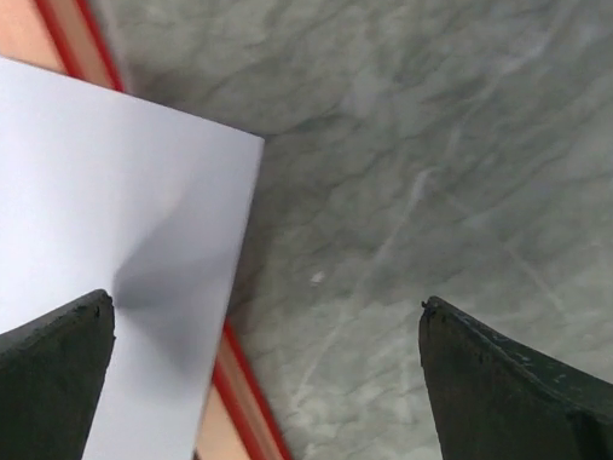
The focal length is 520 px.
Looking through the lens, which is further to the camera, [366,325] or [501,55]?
[366,325]

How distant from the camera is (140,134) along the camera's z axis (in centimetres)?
14.6

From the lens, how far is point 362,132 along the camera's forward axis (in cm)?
15.2

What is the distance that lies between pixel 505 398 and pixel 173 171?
104 millimetres

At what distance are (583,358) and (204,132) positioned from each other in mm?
139

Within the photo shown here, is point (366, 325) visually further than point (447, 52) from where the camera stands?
Yes

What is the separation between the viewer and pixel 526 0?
0.14 metres

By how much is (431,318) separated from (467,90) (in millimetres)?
63

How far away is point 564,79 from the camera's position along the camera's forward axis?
0.14 meters

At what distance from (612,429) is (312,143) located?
109mm

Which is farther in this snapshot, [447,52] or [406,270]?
[406,270]

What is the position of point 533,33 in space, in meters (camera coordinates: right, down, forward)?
(0.060, -0.052, 0.141)

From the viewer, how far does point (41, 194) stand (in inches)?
5.84

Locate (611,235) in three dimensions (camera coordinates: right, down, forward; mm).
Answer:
(90, 2, 157)

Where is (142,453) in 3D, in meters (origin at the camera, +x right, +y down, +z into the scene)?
(-0.055, 0.075, 0.171)

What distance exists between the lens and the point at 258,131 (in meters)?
0.15

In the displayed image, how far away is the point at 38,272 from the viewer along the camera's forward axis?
0.502ft

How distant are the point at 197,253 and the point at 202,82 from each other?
0.05 m

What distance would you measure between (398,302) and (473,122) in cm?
5.9

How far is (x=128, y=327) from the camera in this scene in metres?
0.16

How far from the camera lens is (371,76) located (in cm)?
14.7
